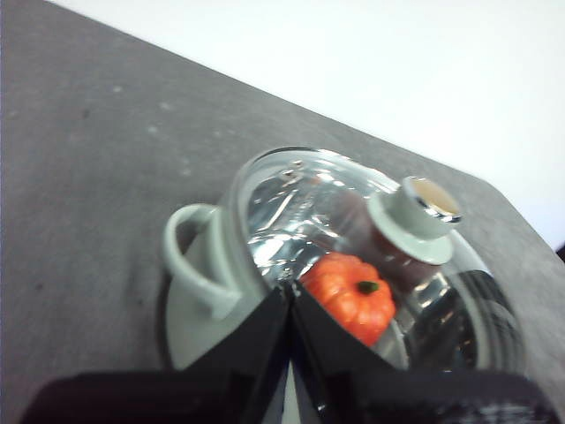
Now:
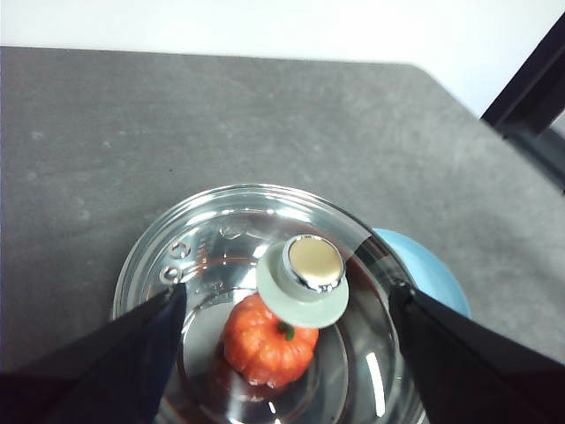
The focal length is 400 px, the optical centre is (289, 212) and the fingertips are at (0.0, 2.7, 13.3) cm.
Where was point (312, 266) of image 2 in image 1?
[432, 198]
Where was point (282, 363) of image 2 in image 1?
[357, 317]
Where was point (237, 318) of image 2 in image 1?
[320, 265]
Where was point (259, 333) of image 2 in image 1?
[341, 280]
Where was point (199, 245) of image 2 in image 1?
[299, 202]
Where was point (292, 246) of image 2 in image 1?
[413, 180]
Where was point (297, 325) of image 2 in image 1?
[401, 252]
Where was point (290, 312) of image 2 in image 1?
[399, 238]
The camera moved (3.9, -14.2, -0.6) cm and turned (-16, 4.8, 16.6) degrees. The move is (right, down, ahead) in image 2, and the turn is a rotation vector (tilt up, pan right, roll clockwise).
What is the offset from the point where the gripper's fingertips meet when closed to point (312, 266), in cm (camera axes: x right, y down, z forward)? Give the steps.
Match in image 1: (432, 198)
Lens distortion: small
With the camera's turn undone = (432, 198) rotated by (16, -4.8, -16.6) degrees = (377, 47)
Parallax in y = 47 − 266 = -219 px
Pixels from centre = 47 − 212 = -165 px
Depth = (focal length × move down − pixels from centre × move ahead) / parallax = (400 × (-14.2) − (-165) × (-0.6)) / (-219) = (-5680 − 99) / (-219) = -5779 / (-219) = 26.4 cm
Right of the camera = (x − centre x) × depth / focal length = (312 − 289) × 26.4 / 400 = 1.5 cm
Down from the camera = (y − centre y) × depth / focal length = (266 − 212) × 26.4 / 400 = 3.6 cm
Offset = (right, down, depth) − fingertips = (1.5, 3.6, 26.4) − (0.0, 2.7, 13.3) = (1.5, 0.9, 13.1) cm
If I closed now, would that point be between the fingertips? no
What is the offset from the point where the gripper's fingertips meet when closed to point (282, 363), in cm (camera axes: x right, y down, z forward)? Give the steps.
Match in image 1: (357, 317)
Lens distortion: small
With the camera's turn undone = (357, 317) rotated by (16, -4.8, -16.6) degrees = (332, 186)
Parallax in y = 186 − 363 = -177 px
Pixels from centre = 186 − 212 = -26 px
Depth = (focal length × move down − pixels from centre × move ahead) / parallax = (400 × (-14.2) − (-26) × (-0.6)) / (-177) = (-5680 − 15.6) / (-177) = -5695.6 / (-177) = 32.2 cm
Right of the camera = (x − centre x) × depth / focal length = (282 − 289) × 32.2 / 400 = -0.6 cm
Down from the camera = (y − centre y) × depth / focal length = (363 − 212) × 32.2 / 400 = 12.2 cm
Offset = (right, down, depth) − fingertips = (-0.6, 12.2, 32.2) − (0.0, 2.7, 13.3) = (-0.6, 9.5, 18.9) cm
If I closed now, would that point be between the fingertips? no
